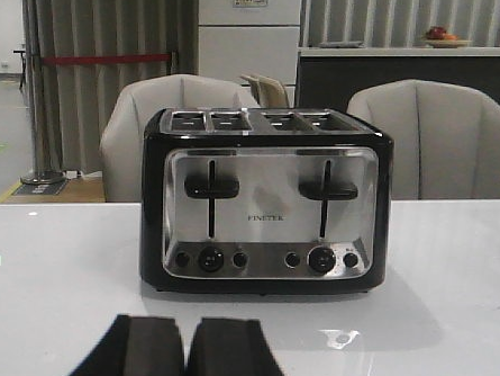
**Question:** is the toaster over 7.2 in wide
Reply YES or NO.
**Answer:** YES

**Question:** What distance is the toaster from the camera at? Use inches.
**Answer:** 22.0

